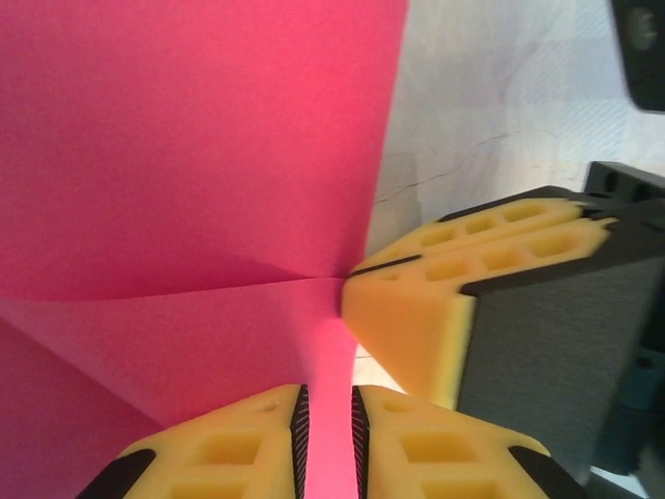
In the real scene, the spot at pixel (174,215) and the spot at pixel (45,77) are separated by 0.03m, point to point.
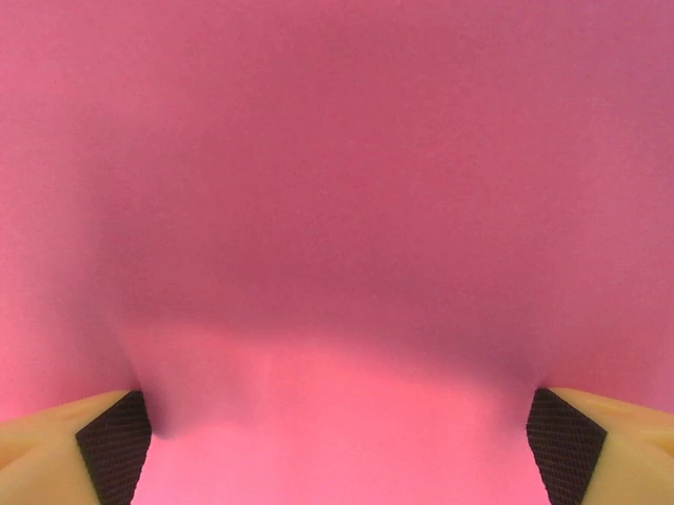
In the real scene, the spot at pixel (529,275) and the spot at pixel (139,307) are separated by 0.08m, point to point.
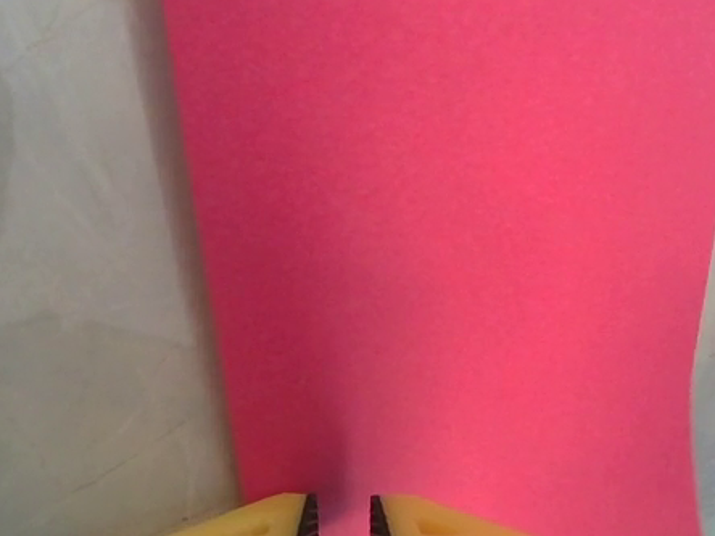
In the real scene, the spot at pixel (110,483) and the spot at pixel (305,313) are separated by 0.03m, point to point.
